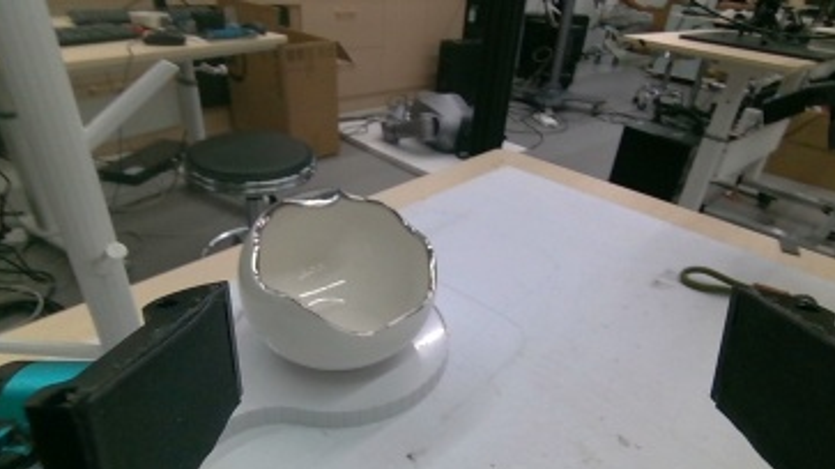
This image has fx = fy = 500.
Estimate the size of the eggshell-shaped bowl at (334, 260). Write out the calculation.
Actual size ≈ 12.7 cm
Edge pixels: (240, 280), (435, 280)
Apparent size = 435 - 240 = 195 px
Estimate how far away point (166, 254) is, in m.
1.689
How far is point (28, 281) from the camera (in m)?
1.465
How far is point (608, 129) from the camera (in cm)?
337.1
